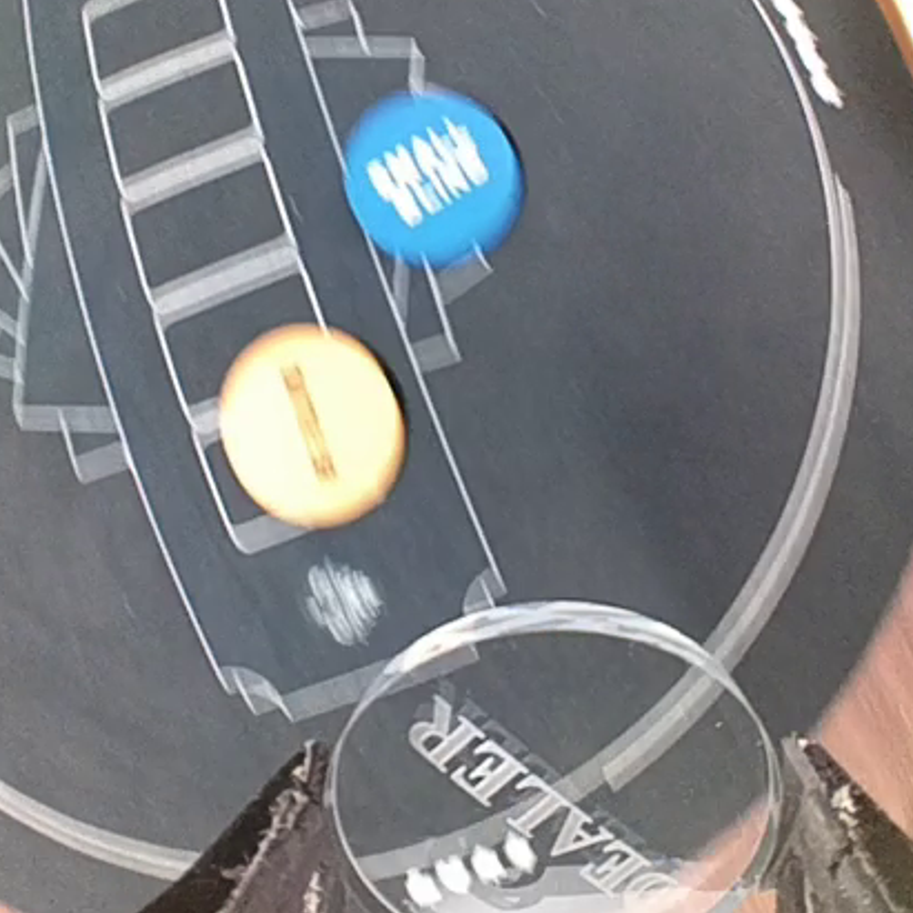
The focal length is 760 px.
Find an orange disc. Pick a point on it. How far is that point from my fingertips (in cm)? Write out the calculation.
Where the fingertips would meet: at (560, 791), depth: about 9.2 cm
Orange disc: at (312, 420), depth: about 19.6 cm
Forward = object depth - fingertip depth = 19.6 - 9.2 = 10.4 cm
Right of the fingertips: about -6.5 cm
Down from the fingertips: about -4.6 cm
Total distance = sqrt(forward^2 + right^2 + down^2) = sqrt(10.4^2 + (-6.5)^2 + (-4.6)^2) = 13.1 cm
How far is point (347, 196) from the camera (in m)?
0.203
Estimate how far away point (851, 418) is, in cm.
22.8
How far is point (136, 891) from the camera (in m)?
0.179
